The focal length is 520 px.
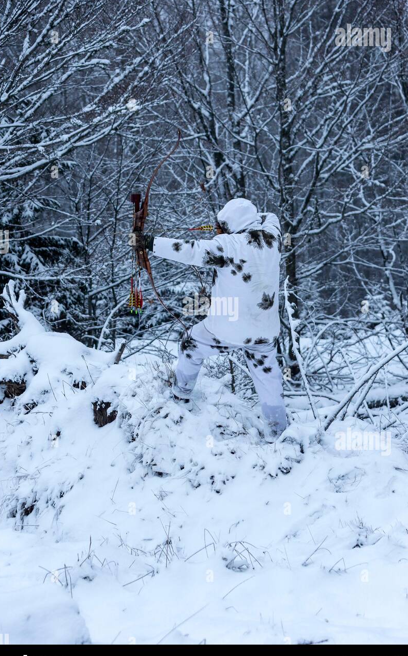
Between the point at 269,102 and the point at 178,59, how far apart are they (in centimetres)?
373

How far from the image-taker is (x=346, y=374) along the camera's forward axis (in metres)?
7.75

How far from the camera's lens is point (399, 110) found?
9.79m

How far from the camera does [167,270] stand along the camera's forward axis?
9.90 m

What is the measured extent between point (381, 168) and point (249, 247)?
846 cm

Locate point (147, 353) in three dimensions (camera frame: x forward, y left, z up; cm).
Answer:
(948, 103, -47)

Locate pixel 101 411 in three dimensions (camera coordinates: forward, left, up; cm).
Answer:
(433, 85, -70)

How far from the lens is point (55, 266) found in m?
8.98

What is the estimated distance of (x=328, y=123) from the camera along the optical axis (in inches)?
340

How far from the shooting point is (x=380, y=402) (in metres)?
6.61

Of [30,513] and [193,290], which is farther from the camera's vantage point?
[193,290]

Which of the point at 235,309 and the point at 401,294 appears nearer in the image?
the point at 235,309

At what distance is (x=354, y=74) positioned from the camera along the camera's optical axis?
28.7 ft

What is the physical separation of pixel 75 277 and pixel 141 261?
3529 mm

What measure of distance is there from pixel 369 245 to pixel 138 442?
276 inches

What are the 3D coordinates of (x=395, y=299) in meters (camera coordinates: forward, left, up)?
(9.10, -3.36, 0.50)

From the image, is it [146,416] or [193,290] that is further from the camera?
[193,290]

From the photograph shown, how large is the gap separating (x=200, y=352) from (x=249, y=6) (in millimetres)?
8767

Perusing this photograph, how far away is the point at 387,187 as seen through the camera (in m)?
8.91

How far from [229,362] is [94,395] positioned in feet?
6.19

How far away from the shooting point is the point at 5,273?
674cm
